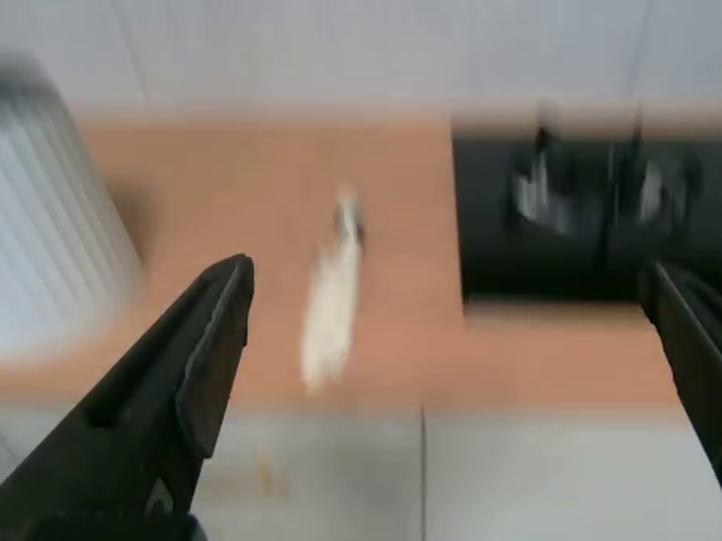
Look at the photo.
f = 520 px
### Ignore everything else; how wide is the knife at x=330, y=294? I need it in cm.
About 5.0 centimetres

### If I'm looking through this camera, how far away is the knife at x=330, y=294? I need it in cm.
About 50.5 centimetres

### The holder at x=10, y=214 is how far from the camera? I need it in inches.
About 15.1 inches

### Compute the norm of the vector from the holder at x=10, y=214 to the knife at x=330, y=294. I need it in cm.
About 25.8 centimetres

